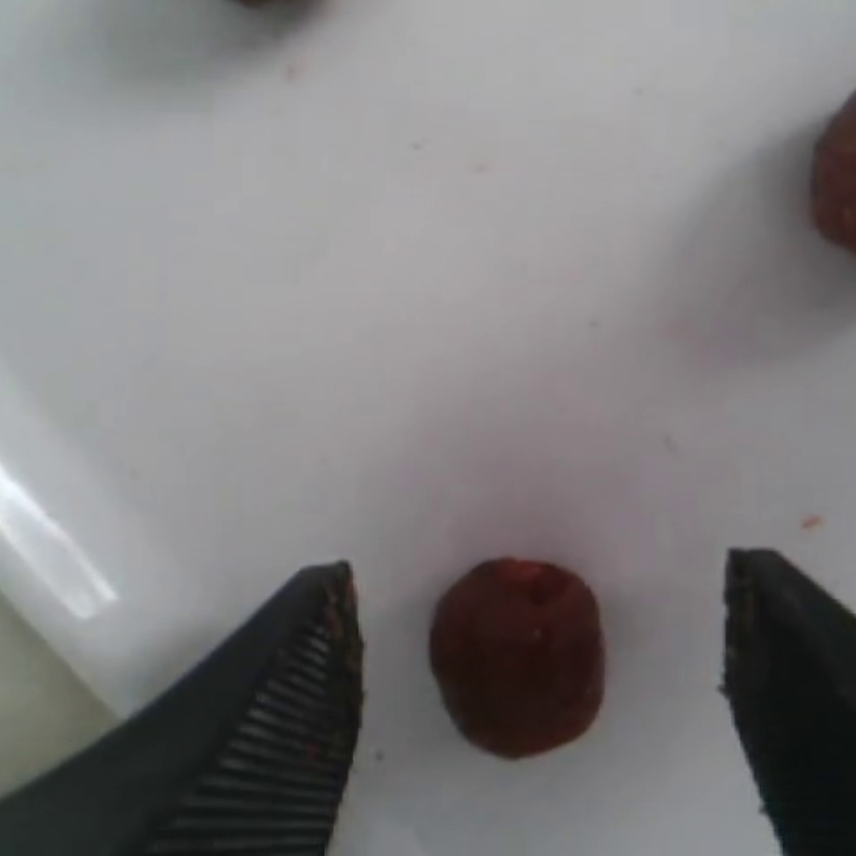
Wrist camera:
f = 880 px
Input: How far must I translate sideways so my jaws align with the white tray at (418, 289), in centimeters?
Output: Roughly 1.7 centimeters left.
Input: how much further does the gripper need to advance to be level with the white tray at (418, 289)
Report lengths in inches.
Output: I'd say 0.9 inches.
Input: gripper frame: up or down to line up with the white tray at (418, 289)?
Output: Shift up.
